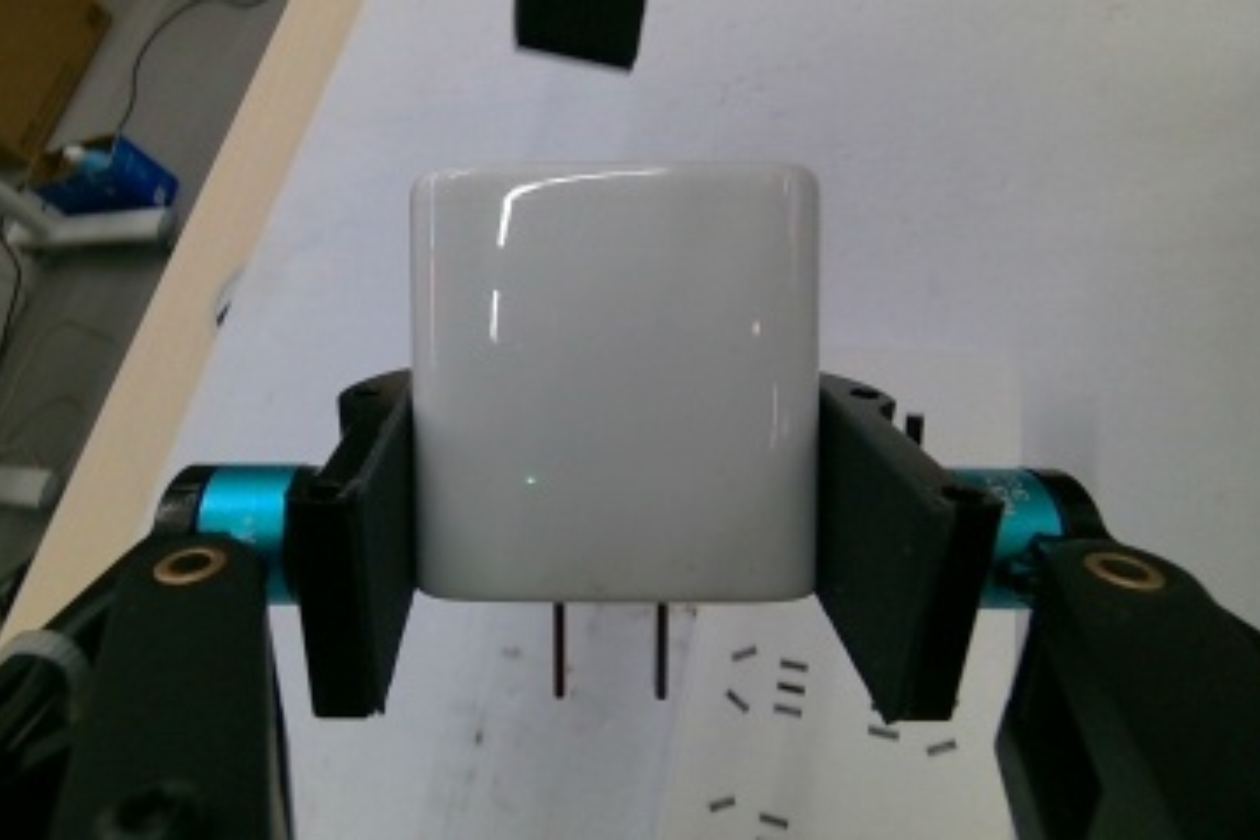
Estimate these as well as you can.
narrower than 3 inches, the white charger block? Yes.
